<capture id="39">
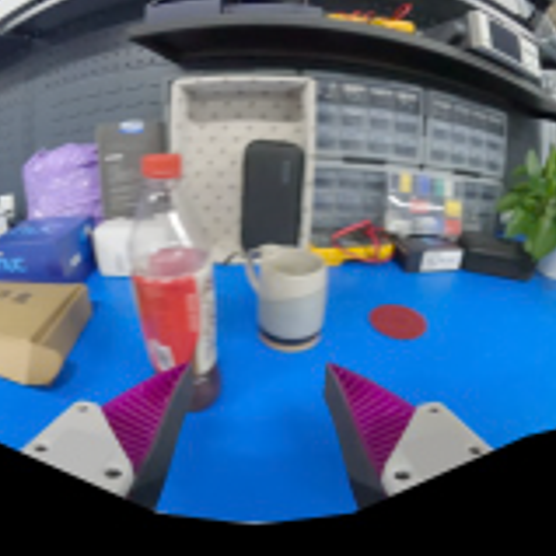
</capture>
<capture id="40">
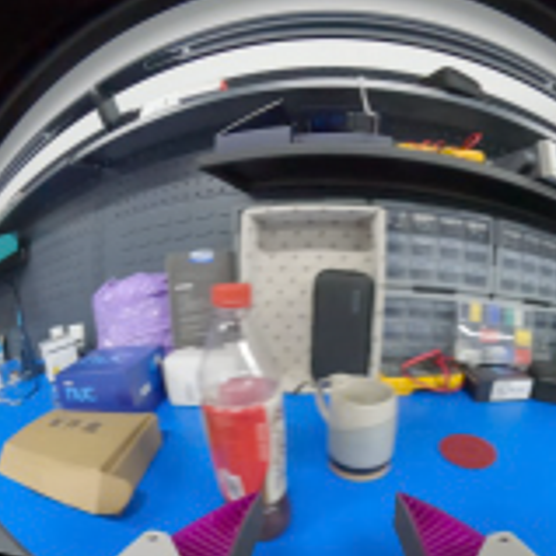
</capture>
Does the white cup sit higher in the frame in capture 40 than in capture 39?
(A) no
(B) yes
A
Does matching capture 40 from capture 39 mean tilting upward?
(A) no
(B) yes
B
